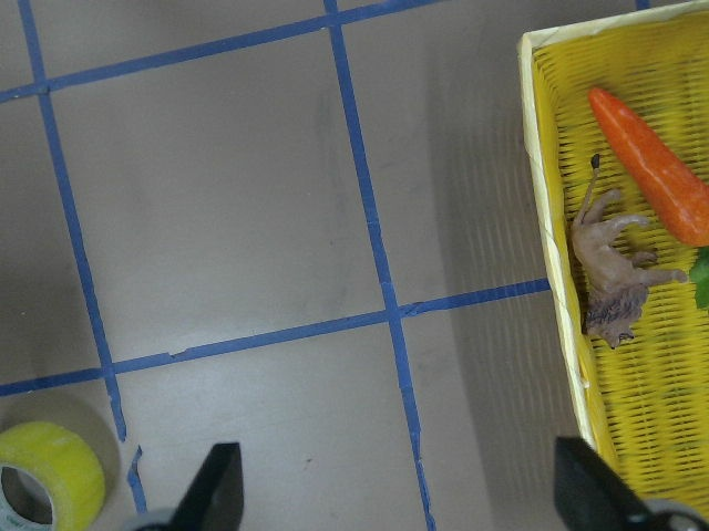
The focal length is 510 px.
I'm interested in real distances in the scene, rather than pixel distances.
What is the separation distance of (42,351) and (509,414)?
393 millimetres

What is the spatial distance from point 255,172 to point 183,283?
0.359 ft

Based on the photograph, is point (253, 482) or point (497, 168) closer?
point (497, 168)

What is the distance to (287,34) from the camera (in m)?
0.40

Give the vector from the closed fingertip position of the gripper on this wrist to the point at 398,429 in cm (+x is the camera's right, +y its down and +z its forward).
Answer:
(2.3, 7.7, 26.6)

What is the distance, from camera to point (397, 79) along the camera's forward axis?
402 millimetres

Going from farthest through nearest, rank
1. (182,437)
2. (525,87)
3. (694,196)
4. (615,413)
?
(182,437)
(615,413)
(694,196)
(525,87)

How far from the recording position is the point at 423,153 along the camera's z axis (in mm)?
406

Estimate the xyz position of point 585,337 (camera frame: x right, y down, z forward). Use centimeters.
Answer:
(17.3, 5.3, 38.8)

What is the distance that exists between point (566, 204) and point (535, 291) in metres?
0.07

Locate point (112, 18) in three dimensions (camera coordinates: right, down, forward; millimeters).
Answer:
(-193, -198, 406)

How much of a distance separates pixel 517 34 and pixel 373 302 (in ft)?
0.78

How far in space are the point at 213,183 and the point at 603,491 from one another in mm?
364

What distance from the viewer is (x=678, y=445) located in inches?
16.06

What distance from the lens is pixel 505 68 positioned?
15.67 inches

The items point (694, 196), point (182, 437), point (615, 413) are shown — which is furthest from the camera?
point (182, 437)

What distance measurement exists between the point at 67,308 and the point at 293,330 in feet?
0.62

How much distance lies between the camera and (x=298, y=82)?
40.5 cm

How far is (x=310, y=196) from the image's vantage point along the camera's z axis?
1.352 ft

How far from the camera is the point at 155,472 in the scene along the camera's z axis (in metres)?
0.44

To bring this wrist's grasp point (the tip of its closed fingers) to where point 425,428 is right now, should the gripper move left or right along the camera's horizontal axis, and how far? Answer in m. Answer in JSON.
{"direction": "right", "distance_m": 0.046}

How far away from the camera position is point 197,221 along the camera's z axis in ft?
1.37

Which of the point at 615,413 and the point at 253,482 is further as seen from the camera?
the point at 253,482

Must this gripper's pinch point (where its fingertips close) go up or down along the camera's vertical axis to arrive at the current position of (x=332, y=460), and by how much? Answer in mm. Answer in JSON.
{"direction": "down", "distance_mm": 104}

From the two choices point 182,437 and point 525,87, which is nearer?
point 525,87

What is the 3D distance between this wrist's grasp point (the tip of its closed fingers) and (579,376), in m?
0.23

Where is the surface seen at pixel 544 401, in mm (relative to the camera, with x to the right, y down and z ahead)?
(154, 109, 419)
